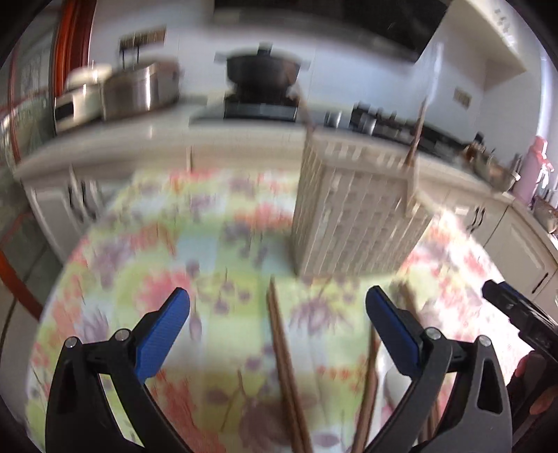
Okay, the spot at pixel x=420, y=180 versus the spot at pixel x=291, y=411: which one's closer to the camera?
spot at pixel x=291, y=411
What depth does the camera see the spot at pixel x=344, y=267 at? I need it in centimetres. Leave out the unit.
23.4
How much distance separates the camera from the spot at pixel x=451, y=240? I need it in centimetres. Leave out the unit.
34.8
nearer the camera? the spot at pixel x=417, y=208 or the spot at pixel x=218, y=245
spot at pixel x=417, y=208
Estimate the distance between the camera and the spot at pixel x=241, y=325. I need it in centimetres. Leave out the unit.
19.3
